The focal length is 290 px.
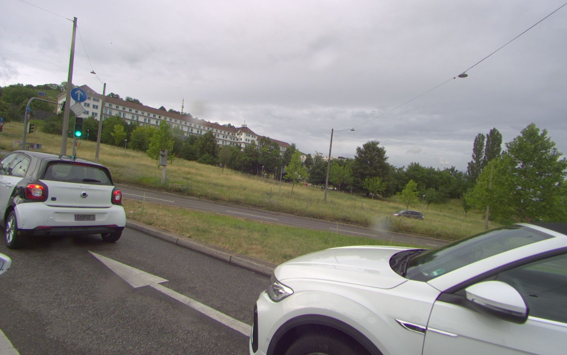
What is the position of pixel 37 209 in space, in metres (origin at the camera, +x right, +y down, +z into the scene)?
(-3.84, 0.35, 4.52)

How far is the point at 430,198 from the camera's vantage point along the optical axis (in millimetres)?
69717

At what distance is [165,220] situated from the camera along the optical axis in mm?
8365

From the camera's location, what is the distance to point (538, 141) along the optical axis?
26.3 m

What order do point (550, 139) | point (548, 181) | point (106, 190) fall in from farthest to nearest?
point (550, 139) > point (548, 181) > point (106, 190)

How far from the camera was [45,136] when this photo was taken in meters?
67.8

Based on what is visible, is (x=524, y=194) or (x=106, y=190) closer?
(x=106, y=190)

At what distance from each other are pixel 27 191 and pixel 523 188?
36.0 metres

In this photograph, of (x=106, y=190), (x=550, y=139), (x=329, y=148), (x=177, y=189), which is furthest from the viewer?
(x=329, y=148)

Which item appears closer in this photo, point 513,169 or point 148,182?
point 148,182

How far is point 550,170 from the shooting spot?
25540 millimetres

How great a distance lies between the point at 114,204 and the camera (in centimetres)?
552

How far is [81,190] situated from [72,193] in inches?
5.5

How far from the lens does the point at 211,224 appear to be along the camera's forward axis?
30.4ft

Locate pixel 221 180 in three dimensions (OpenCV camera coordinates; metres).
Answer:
(-10.52, -0.75, 48.73)

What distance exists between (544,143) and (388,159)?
51561 mm

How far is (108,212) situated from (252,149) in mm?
75251

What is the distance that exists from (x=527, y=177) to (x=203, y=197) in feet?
97.5

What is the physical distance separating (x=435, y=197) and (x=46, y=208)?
76303 mm

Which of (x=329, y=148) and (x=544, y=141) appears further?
(x=329, y=148)

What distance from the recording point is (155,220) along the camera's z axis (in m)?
8.19

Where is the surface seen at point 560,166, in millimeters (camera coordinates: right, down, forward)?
(22489, -1441, 23764)

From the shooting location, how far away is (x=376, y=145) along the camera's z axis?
75759 mm
